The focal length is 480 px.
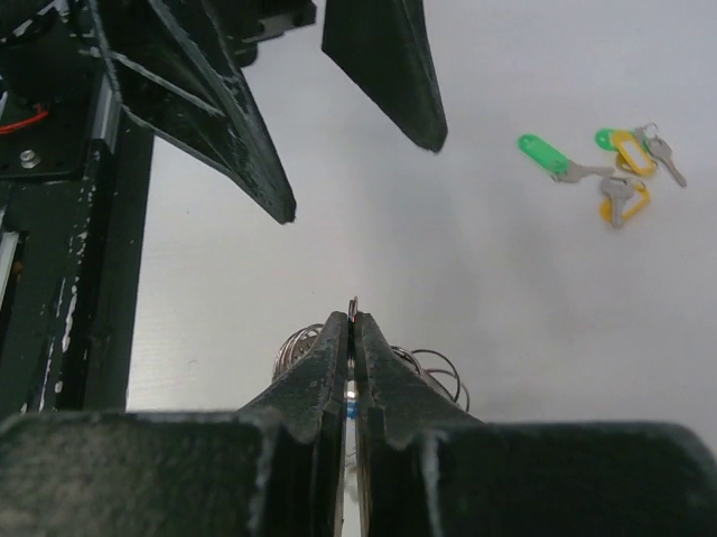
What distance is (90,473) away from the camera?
0.101ft

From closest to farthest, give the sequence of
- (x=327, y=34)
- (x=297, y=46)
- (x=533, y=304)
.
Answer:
(x=327, y=34) → (x=533, y=304) → (x=297, y=46)

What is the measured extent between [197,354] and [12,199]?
0.19 metres

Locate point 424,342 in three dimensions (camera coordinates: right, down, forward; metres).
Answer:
(0.044, 0.050, 0.327)

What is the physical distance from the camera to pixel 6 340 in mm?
310

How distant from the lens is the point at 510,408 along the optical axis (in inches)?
12.14

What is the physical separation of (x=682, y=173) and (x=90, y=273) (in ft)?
1.59

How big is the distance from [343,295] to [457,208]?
0.12 meters

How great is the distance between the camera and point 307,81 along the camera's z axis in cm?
44.0

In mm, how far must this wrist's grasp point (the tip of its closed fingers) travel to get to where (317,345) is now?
34

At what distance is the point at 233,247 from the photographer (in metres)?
0.35

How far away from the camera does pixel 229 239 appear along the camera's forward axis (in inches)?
14.04

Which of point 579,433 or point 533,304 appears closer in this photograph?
point 579,433

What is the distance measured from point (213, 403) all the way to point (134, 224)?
160 mm

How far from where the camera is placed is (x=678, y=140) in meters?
0.43

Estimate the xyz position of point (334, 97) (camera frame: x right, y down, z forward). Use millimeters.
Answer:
(-22, -153, 431)

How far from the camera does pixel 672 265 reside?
1.202 ft

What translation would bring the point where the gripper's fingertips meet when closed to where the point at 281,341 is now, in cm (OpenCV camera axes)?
(-4.9, 3.2, 17.3)

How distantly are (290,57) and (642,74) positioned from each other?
0.34 metres

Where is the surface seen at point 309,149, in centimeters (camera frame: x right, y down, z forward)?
(-4.1, -9.9, 40.2)

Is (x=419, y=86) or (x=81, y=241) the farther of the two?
(x=81, y=241)

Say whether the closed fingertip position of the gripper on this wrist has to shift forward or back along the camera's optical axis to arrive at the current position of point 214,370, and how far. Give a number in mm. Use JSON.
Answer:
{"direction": "forward", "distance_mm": 161}

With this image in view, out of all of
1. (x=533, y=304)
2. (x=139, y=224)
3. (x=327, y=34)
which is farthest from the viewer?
(x=139, y=224)

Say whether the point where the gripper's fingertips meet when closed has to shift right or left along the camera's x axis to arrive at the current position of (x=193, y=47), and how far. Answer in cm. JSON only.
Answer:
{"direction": "left", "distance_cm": 4.5}

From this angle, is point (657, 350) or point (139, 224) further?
point (139, 224)

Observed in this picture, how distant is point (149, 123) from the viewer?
173 mm

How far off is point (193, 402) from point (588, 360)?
262mm
